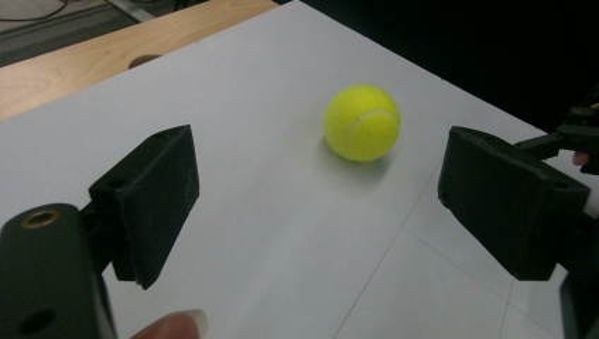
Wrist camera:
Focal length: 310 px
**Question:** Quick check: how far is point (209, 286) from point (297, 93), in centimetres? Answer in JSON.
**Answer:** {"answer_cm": 21.7}

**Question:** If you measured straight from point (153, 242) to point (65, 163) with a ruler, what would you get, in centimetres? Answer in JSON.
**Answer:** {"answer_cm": 21.4}

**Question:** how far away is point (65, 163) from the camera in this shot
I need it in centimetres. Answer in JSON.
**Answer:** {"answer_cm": 23.3}

